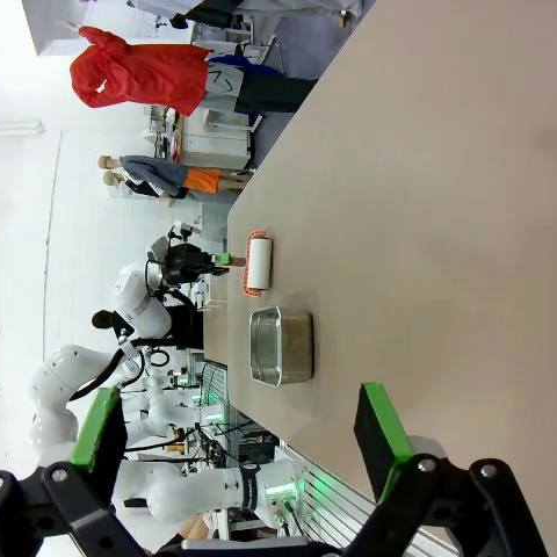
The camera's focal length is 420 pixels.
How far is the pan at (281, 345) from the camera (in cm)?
61.9
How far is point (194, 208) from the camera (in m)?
5.415
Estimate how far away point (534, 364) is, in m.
0.237
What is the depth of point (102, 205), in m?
5.031
